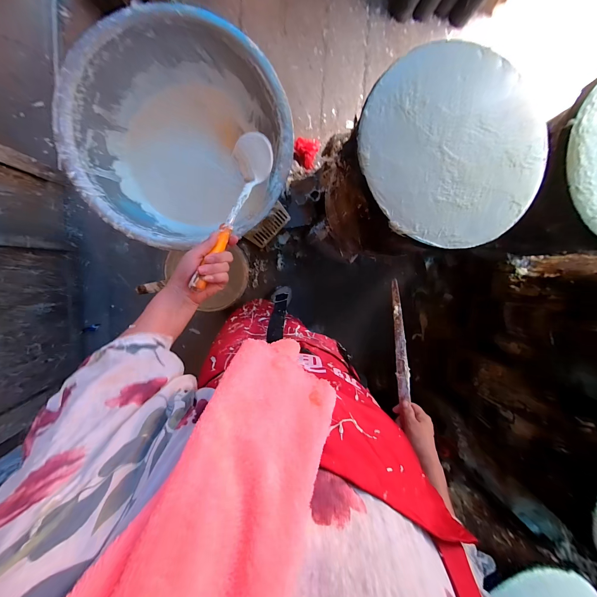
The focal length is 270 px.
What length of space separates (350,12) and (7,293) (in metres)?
1.855

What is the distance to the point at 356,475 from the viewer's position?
219 mm

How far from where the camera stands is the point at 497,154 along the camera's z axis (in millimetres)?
505

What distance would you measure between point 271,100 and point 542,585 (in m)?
1.350

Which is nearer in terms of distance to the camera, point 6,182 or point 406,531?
point 406,531

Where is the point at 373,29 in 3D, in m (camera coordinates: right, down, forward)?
(0.357, -1.273, 1.268)

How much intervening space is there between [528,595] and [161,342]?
1.076 metres

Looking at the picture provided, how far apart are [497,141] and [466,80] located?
125 millimetres

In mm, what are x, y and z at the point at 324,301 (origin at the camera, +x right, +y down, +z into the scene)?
(142, 14, 1478)

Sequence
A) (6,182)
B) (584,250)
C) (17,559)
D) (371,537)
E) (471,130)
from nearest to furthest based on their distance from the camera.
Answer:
(17,559)
(371,537)
(471,130)
(584,250)
(6,182)

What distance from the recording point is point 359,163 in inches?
20.02

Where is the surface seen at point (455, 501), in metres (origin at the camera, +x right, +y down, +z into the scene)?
(0.518, 0.670, 0.882)

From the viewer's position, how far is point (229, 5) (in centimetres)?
123.1

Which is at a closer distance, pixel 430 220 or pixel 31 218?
pixel 430 220

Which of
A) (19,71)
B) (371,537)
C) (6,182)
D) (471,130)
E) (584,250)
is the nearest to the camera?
(371,537)

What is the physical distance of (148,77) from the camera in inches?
26.29

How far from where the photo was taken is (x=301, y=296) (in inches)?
56.43

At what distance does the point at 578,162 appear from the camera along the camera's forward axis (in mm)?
521

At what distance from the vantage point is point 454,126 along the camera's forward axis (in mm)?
491

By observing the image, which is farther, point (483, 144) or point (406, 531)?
point (483, 144)

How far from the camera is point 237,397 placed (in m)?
0.211

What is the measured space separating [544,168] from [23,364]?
5.535ft

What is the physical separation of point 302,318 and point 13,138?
5.226 ft
